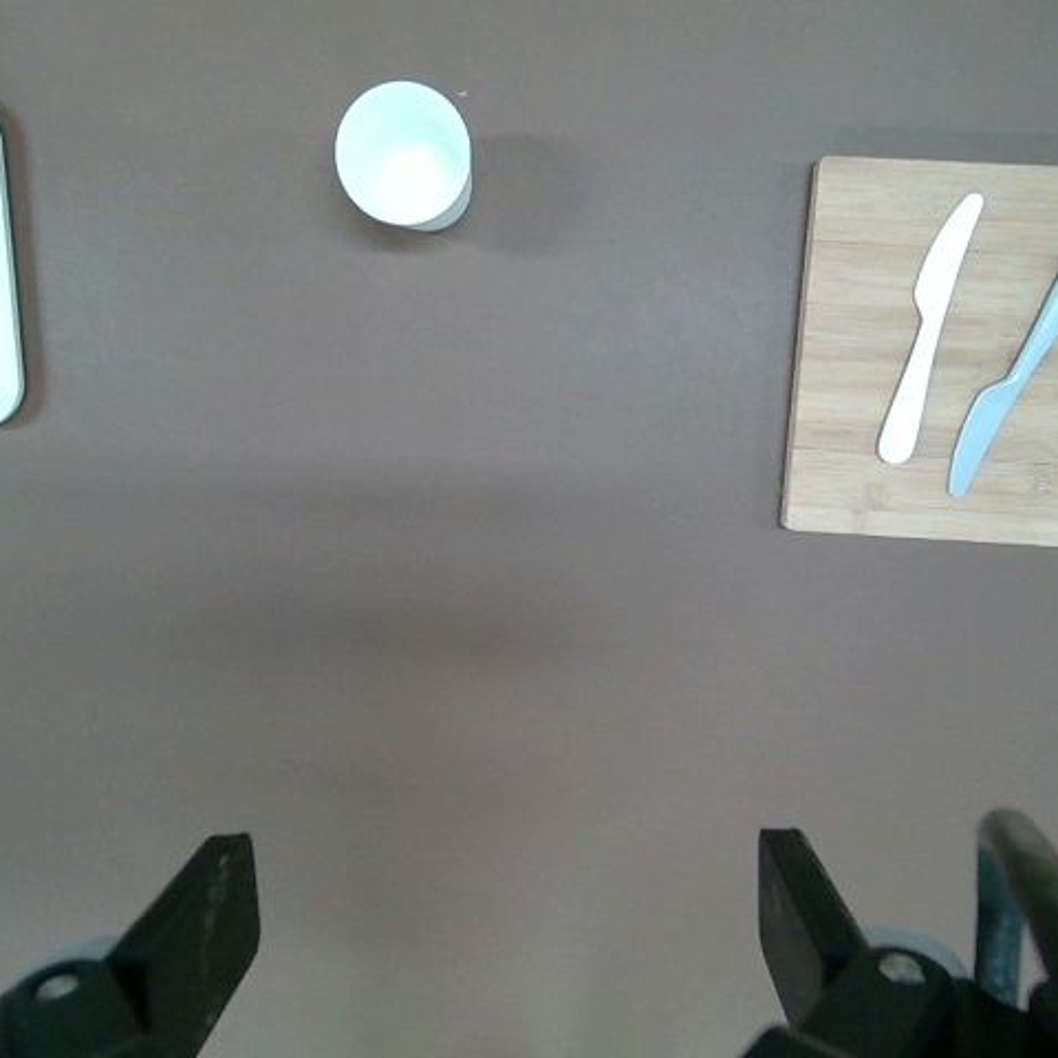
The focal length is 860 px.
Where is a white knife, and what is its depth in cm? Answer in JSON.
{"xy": [951, 243], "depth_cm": 53.3}
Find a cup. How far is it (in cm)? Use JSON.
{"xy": [404, 137], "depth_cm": 53.1}
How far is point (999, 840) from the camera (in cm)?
11.3
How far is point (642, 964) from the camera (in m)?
0.64
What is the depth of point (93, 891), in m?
0.65
